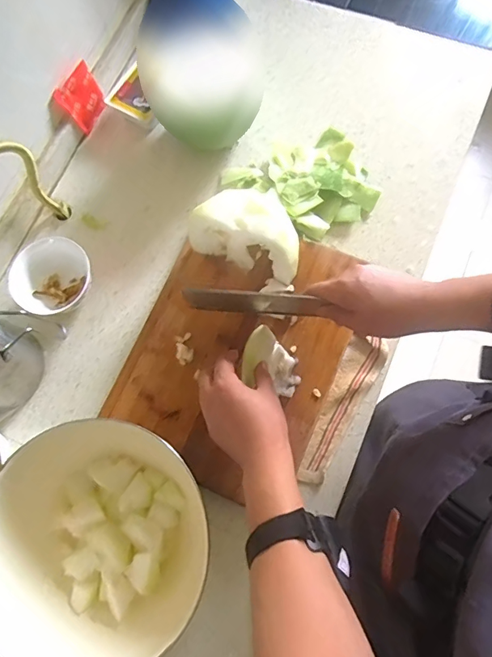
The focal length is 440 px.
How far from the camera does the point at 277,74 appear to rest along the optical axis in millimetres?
757

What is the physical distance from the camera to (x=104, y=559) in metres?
0.536

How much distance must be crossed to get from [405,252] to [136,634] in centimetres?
61.5

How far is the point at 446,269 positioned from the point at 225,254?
1.501m

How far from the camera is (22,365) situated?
1.971 ft

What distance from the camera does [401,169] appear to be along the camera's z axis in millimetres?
695

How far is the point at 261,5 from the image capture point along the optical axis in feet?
2.588

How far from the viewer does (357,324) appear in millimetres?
493

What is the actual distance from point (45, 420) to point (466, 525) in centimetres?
54.4

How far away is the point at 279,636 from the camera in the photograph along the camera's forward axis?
0.298 metres

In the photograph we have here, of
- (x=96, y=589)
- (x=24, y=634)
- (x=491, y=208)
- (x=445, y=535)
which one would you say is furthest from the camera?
(x=491, y=208)

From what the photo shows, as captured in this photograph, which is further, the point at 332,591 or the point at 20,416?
the point at 20,416

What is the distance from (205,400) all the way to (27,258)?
349 millimetres

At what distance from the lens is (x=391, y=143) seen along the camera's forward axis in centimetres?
70.8

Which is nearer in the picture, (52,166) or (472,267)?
(52,166)

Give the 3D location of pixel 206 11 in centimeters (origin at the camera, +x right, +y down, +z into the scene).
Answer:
(-5.6, -44.4, 62.2)

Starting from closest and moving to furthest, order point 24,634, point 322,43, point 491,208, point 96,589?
1. point 24,634
2. point 96,589
3. point 322,43
4. point 491,208

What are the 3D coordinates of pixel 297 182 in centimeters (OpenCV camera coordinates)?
(7.8, -22.0, 67.1)

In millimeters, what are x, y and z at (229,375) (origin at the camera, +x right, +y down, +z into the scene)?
(-18, 53, 499)

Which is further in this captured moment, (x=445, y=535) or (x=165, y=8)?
(x=165, y=8)

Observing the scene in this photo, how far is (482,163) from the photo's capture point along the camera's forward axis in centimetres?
171.1

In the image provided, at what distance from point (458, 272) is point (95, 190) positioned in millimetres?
1614

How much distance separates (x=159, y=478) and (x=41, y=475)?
0.143 metres
